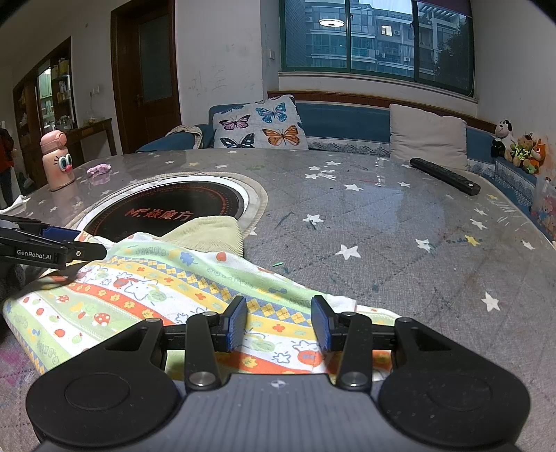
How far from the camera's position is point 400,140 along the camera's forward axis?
149.2 cm

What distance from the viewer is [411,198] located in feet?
1.115

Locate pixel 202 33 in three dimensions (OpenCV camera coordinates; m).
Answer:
(-0.627, -1.715, 1.564)

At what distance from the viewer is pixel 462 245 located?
236 mm

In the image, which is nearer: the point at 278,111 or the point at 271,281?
the point at 271,281

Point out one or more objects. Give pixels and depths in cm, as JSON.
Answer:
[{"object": "blue sofa", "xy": [341, 125], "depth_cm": 166.4}, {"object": "garment", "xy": [156, 289], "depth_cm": 16.5}, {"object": "starry grey table", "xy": [382, 226], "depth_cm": 27.4}, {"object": "black remote", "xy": [445, 176], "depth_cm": 40.6}, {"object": "small pink toy", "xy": [99, 169], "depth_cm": 51.3}]

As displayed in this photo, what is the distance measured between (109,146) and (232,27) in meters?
1.814

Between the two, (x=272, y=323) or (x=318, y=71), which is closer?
(x=272, y=323)

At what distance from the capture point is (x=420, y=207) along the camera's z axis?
315 millimetres

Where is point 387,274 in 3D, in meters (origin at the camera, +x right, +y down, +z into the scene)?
(0.094, 0.029, 0.206)

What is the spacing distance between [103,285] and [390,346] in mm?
191

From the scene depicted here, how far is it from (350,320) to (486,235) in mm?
293

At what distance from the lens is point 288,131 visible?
1.570 meters

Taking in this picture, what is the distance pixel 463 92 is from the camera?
6.001 ft

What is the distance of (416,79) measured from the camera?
1.955 m

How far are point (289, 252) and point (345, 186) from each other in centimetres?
18.8

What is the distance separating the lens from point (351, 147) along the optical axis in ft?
5.561

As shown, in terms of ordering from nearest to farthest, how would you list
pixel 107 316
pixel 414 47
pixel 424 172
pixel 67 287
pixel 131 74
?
pixel 107 316 → pixel 67 287 → pixel 424 172 → pixel 414 47 → pixel 131 74
